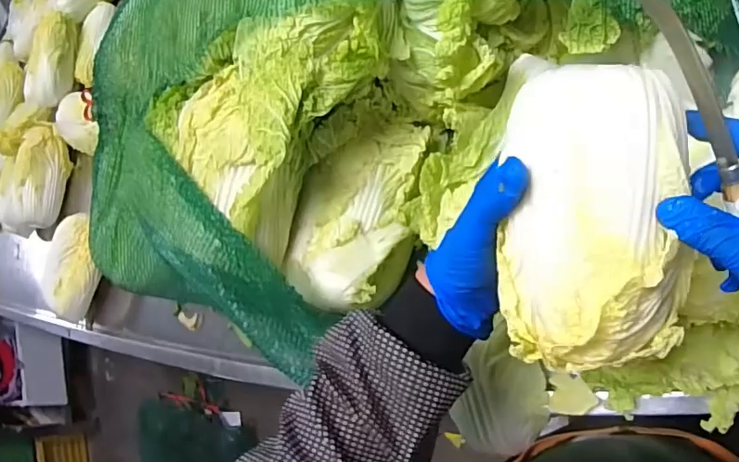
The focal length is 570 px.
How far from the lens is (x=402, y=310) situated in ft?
1.278

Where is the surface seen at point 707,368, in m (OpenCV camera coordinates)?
(0.272, 0.121, 0.402)

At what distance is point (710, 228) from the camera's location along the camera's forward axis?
239mm

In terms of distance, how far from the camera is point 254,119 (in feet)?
1.629

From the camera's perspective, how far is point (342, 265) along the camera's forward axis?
53.4 centimetres

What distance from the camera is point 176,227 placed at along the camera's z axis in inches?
21.07

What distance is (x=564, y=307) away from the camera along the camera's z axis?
291 mm

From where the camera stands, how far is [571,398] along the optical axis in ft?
1.559

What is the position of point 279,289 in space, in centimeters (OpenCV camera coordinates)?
(-8.0, 4.9, 48.6)

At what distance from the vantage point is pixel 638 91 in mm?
257

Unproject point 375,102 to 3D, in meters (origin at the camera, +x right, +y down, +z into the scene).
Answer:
(0.003, -0.131, 0.586)

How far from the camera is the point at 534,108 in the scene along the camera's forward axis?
293 millimetres
